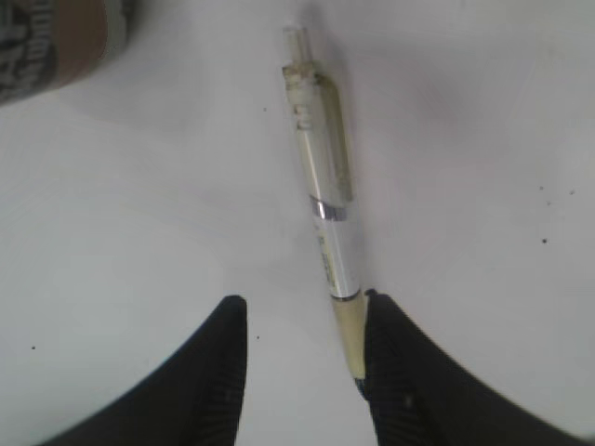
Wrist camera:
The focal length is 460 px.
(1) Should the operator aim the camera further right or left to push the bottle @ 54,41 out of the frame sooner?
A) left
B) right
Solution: B
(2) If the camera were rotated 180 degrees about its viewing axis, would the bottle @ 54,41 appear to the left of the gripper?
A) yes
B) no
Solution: B
